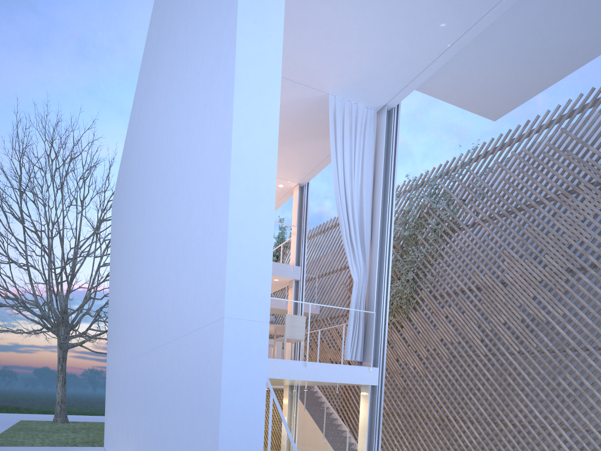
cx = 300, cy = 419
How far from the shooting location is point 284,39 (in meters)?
3.59

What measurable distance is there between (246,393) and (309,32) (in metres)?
3.13

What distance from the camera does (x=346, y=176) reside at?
169 inches

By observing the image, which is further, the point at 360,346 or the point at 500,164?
the point at 500,164

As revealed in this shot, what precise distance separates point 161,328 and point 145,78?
9.31 ft

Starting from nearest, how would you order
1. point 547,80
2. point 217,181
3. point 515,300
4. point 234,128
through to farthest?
point 234,128, point 217,181, point 547,80, point 515,300

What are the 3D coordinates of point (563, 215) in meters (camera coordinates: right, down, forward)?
(2.58, -2.00, 4.75)

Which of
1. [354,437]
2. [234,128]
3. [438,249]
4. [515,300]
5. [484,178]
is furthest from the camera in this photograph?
[354,437]

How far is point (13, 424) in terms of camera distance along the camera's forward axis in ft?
41.2

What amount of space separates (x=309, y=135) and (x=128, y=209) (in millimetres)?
2273

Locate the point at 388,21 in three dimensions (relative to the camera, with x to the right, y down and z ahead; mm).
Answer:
(617, -2780, 3372)

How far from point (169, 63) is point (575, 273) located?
397cm

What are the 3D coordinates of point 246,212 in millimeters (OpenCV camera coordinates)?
(-215, -820, 1908)

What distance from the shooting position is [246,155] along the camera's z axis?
1894mm

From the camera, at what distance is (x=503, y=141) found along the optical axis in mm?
5414

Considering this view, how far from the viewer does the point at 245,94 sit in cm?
188

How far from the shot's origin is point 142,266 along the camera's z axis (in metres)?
4.33

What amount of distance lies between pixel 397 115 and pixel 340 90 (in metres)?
0.60

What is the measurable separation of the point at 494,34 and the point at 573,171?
1.59 metres

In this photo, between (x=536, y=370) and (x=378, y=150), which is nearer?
(x=378, y=150)

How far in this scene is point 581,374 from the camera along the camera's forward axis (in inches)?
182

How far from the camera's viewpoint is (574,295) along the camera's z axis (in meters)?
4.63
